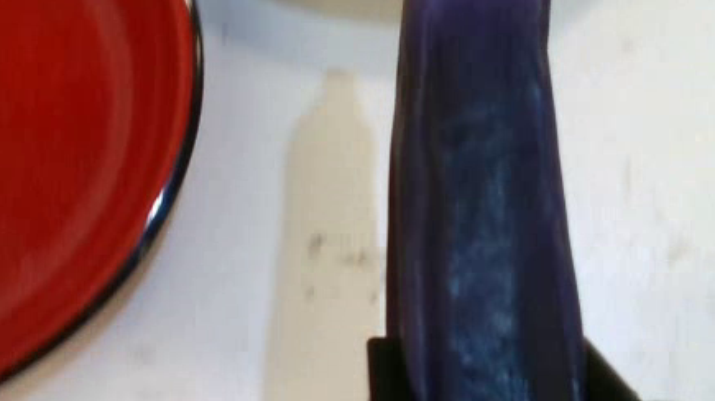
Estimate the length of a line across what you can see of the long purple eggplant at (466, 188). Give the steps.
True size: about 2.8 cm
Endpoints: (392, 194), (561, 182)
Apparent size = sqrt((561 - 392)^2 + (194 - 182)^2) = 169 px
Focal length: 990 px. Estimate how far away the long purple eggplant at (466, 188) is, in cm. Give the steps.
Depth = focal length * true size / apparent size = 990 * 2.8 / 169 = 16.4 cm
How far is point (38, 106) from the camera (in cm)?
35.3
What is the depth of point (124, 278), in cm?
31.3
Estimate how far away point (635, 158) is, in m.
0.36
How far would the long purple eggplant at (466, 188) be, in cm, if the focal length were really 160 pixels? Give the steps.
Depth = focal length * true size / apparent size = 160 * 2.8 / 169 = 2.7 cm
